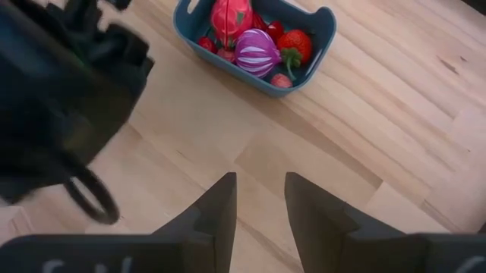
Question: Does dragging the tupperware rightward take it away from the middle of the image?
Answer: Yes.

Question: Viewing the camera frame correctly, on which side of the gripper is the tupperware, right or left?
Answer: Right.

